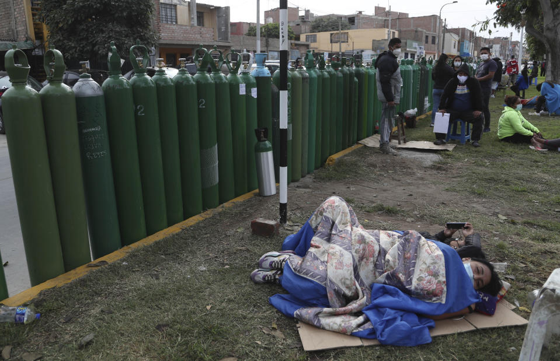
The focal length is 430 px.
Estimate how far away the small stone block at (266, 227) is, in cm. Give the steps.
Edge pixels: (250, 225), (278, 230)
Actual span ≈ 28.4 cm
Apparent span = √((278 - 250)² + (230 - 225)²) = 28 px
Depth = focal length · actual span / apparent span = 430 · 28.4 / 28 = 436.1 cm
